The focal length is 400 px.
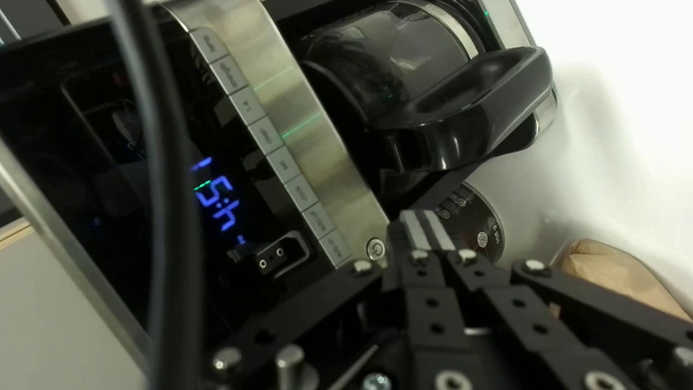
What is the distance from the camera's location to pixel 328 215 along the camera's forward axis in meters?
0.204

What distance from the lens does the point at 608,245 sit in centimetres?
39.7

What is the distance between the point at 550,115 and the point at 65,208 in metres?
0.356

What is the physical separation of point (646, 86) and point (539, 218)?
169mm

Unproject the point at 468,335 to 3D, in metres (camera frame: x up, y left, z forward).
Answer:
(-0.032, -0.028, 0.093)

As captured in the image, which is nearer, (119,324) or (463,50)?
(119,324)

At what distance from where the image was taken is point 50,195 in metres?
0.144

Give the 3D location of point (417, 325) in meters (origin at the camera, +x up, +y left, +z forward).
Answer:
(-0.029, -0.016, 0.090)

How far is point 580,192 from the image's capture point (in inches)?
15.53

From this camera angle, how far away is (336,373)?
10.8 cm

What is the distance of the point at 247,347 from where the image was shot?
0.290 ft

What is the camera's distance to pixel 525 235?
0.471 metres

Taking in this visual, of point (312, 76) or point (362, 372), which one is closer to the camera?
point (362, 372)

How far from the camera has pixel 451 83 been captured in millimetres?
271

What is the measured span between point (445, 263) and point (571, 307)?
38 mm

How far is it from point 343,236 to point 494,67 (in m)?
0.166
